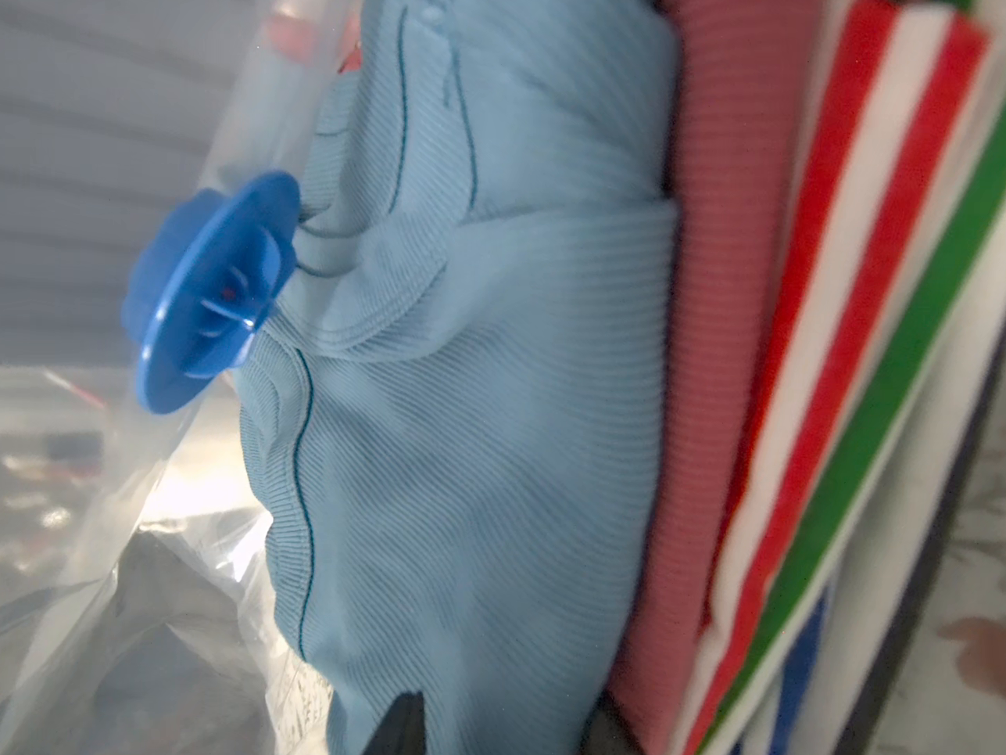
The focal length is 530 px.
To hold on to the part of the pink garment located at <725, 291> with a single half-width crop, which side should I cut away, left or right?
left
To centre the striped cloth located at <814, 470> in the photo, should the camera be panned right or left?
right
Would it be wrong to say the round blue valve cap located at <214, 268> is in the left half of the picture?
no
